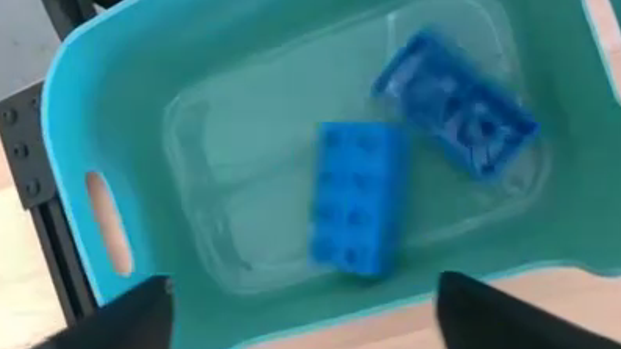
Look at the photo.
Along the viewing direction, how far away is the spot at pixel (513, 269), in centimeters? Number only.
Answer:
18.4
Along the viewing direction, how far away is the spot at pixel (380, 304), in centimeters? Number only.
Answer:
19.6
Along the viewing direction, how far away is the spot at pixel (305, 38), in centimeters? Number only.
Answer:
25.2
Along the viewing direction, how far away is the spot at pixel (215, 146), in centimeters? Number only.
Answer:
26.3
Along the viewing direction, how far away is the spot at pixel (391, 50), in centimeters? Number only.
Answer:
24.6
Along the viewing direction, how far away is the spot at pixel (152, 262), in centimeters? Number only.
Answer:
22.5
